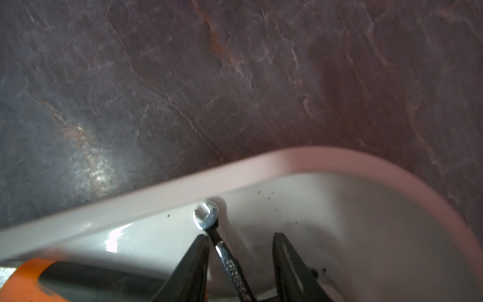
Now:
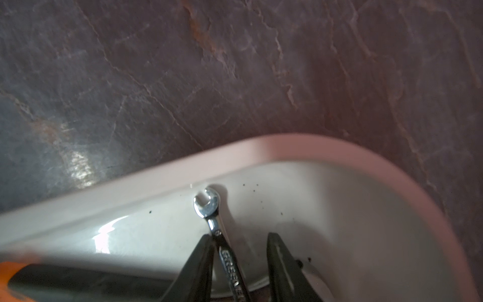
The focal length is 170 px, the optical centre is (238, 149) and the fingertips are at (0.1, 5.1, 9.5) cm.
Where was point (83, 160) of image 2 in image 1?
[108, 164]
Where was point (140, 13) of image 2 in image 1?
[163, 27]
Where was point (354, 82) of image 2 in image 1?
[370, 92]
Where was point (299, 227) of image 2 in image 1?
[313, 235]
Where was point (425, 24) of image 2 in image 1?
[444, 34]
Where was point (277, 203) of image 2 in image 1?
[292, 211]
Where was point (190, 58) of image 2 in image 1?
[209, 68]
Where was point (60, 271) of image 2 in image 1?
[84, 270]
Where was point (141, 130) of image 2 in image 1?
[161, 137]
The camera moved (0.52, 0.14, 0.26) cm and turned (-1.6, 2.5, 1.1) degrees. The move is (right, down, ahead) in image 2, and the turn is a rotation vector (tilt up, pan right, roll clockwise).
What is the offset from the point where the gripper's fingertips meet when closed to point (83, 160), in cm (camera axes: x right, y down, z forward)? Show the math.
Match in image 1: (108, 164)
Lens distortion: small
Without the rotation = (108, 164) rotated by (1.6, -2.5, -1.1) degrees = (96, 162)
Parallax in x = 96 - 83 = 13 px
Pixels from centre = 96 - 238 = -142 px
Depth = (focal length * move right - pixels from centre * move ahead) / parallax = (170 * 0.52 - (-142) * 0.26) / 13 = (88.4 - (-36.92)) / 13 = 125.32 / 13 = 9.6 cm
Right of the camera = (x - centre x) * depth / focal length = (83 - 238) * 9.6 / 170 = -8.8 cm
Down from the camera = (y - centre y) * depth / focal length = (160 - 149) * 9.6 / 170 = 0.6 cm
From the fingertips = (right, down, depth) - fingertips = (-8.8, 0.6, 9.6) - (0.1, 5.1, 9.5) = (-8.9, -4.5, 0.1) cm
Is that point where the fingertips would close? no
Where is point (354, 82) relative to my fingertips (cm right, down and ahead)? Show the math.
Match in image 1: (370, 92)
Lens distortion: small
Without the rotation = (370, 92) rotated by (1.6, -2.5, -1.1) degrees = (359, 86)
Parallax in x = 359 - 354 = 5 px, too small to triangulate
Depth ~ 11.6 cm
Right of the camera ~ 7.9 cm
Down from the camera ~ -4.2 cm
From the fingertips = (right, down, depth) - fingertips = (7.9, -4.2, 11.6) - (0.1, 5.1, 9.5) = (7.8, -9.3, 2.1) cm
Is that point where the fingertips would close? no
